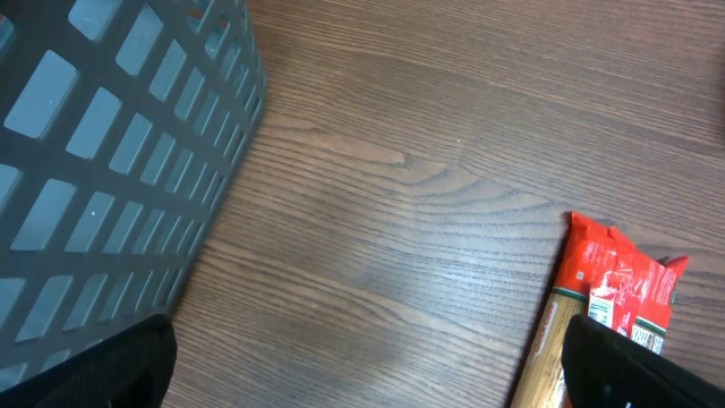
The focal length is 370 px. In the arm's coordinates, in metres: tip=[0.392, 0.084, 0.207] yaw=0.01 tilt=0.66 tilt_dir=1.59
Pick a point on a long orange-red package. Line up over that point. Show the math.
Long orange-red package: at (605, 262)
Spot straight below the gripper: (363, 300)
Error right in the picture ≈ 0.181 m
Error up in the picture ≈ 0.030 m
Picture right, in the arm's axes = (cos(yaw), sin(yaw)) = (cos(0.01), sin(0.01)) = (1.000, 0.010)
Picture up, in the arm's axes = (-sin(yaw), cos(yaw)) = (-0.010, 1.000)
Move = error right × picture right + error up × picture up = 0.181 × (1.000, 0.010) + 0.030 × (-0.010, 1.000) = (0.181, 0.032) m
Goal = tip + move = (0.392, 0.084) + (0.181, 0.032) = (0.573, 0.116) m
Distance to move = √(0.181² + 0.032²) = 0.184 m
Lined up before the move (within 0.02 m)? 0.184 ≥ 0.02, so no
